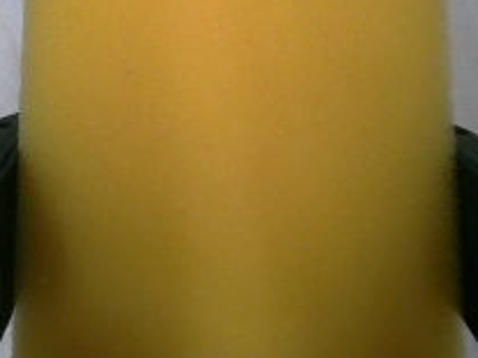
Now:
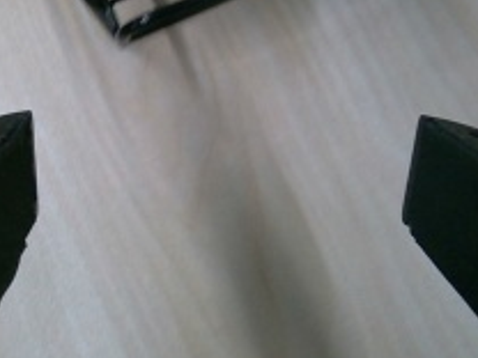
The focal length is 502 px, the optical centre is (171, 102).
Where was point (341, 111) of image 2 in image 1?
out of view
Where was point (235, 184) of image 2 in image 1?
out of view
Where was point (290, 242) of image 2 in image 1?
out of view
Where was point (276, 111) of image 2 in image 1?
out of view
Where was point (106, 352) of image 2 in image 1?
out of view
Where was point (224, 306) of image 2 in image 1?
out of view
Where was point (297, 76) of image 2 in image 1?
out of view
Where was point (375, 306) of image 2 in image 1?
out of view
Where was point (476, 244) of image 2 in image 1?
on the gripper
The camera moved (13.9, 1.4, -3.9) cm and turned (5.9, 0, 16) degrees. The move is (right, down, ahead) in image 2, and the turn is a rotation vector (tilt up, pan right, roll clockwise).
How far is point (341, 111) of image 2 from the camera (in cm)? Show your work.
Match in image 1: out of view, so can't triangulate
Estimated depth ≈ 16.1 cm
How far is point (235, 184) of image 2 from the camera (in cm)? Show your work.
Match in image 1: out of view, so can't triangulate
Estimated depth ≈ 16.0 cm
